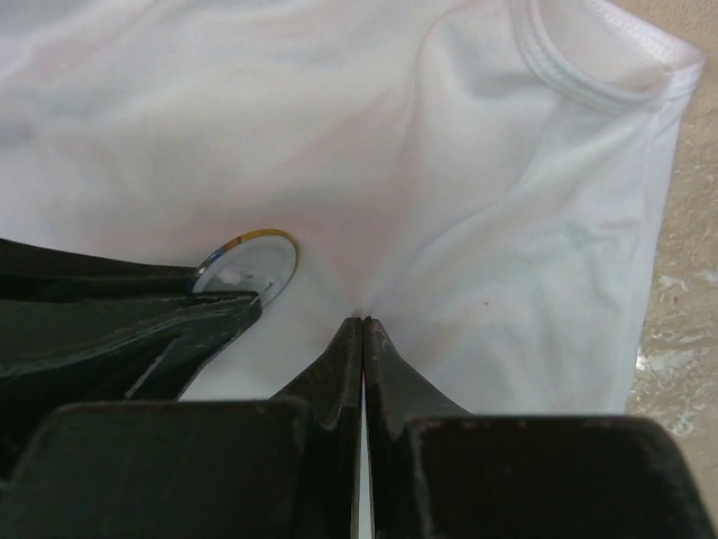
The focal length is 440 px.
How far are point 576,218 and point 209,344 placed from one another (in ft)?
0.418

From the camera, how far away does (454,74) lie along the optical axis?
0.471ft

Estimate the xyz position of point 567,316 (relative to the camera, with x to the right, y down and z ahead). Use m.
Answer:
(0.068, 0.014, 0.151)

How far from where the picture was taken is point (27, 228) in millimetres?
183

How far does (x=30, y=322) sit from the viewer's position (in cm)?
8.6

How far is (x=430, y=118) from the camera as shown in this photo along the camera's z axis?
148 millimetres

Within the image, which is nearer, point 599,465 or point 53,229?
point 599,465

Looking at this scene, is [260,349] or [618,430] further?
[260,349]

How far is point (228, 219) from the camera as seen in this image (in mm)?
167

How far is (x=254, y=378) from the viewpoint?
176 mm

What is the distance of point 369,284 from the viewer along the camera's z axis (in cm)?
16.0

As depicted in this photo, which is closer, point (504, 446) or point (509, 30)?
point (504, 446)

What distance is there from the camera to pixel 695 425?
152 millimetres

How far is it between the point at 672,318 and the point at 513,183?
71mm

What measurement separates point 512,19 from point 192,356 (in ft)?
0.483

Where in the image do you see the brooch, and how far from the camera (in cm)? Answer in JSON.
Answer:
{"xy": [252, 262], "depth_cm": 14.5}

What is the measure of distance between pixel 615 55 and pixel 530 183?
0.151ft

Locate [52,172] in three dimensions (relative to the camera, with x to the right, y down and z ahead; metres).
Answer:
(-0.129, -0.042, 0.178)
